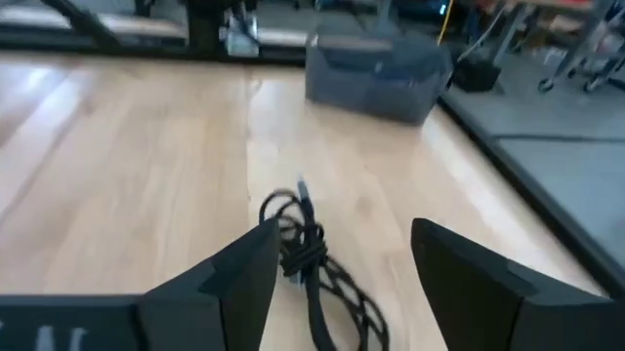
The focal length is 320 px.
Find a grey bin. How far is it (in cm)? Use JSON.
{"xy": [378, 74], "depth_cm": 40.7}
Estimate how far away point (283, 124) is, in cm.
39.2
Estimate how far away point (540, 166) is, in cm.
199.1
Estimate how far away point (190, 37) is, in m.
0.48
